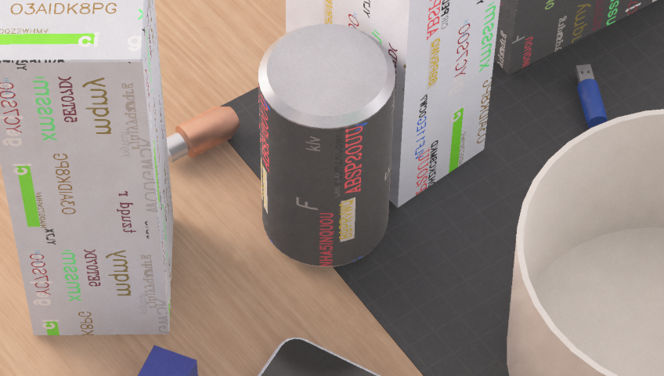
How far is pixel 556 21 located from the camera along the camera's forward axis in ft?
3.70

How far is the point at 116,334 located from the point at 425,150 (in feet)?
0.61

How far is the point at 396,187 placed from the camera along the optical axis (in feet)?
3.51

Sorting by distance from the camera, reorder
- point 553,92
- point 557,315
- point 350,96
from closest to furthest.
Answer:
1. point 350,96
2. point 557,315
3. point 553,92

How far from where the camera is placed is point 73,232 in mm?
963

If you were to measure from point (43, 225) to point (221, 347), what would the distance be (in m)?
0.12

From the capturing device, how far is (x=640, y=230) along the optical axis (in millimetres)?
1071

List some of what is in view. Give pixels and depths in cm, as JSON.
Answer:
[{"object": "can", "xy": [326, 143], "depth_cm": 97.3}]

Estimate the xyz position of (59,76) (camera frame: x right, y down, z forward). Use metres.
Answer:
(-0.116, -0.048, 0.874)

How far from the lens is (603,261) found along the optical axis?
105.9 centimetres

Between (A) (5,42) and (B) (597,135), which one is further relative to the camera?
(B) (597,135)

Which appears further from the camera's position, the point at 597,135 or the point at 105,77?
the point at 597,135

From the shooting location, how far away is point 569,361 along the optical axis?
0.92 meters

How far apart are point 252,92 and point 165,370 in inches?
7.84

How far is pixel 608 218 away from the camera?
1059 mm

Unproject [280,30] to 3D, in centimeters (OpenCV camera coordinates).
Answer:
(-2.9, -8.9, 116.0)

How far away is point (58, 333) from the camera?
1.03 meters

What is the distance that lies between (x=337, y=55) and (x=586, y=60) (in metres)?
0.21
